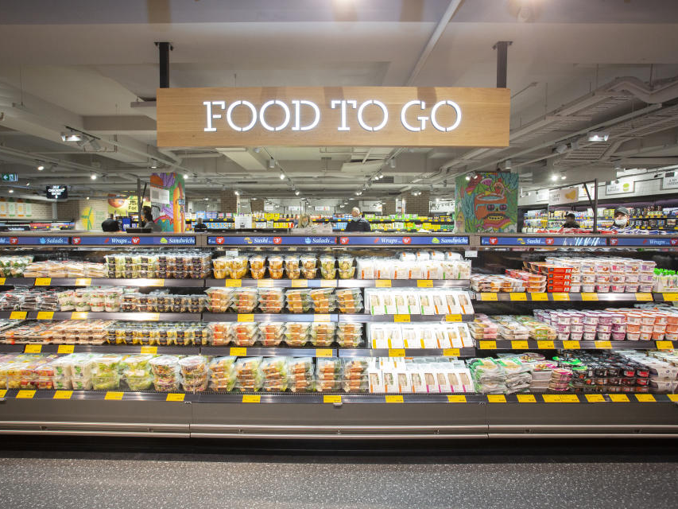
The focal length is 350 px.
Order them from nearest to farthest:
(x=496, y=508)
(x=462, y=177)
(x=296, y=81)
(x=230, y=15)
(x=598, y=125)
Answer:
(x=496, y=508), (x=230, y=15), (x=296, y=81), (x=598, y=125), (x=462, y=177)

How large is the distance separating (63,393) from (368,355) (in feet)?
8.57

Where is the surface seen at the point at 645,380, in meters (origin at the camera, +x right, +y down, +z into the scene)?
(2.61, 1.07, 3.07)

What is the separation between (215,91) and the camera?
2626mm

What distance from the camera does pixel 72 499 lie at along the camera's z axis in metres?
2.40

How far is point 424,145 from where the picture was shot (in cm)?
272

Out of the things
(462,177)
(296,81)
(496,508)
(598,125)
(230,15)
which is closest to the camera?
(496,508)

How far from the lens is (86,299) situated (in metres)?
3.11

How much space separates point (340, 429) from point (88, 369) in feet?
7.41

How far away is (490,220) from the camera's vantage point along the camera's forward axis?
32.3 ft

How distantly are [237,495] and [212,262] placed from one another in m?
1.86

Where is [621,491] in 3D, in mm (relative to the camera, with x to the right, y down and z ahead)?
(2064, 1741, 2638)

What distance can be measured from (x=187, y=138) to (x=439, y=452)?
327 cm

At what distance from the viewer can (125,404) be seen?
282 cm

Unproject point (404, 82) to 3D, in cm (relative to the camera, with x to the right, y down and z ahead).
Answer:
(82, -217, 441)

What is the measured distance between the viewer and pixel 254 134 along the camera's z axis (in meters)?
2.63

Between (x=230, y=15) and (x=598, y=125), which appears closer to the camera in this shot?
(x=230, y=15)

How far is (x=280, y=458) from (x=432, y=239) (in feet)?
7.51

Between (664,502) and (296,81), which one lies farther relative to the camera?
(296,81)

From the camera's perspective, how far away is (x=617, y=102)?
18.4ft

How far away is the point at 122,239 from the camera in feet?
10.2

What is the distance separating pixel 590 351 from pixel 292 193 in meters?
20.9

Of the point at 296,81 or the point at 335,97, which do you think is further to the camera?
the point at 296,81
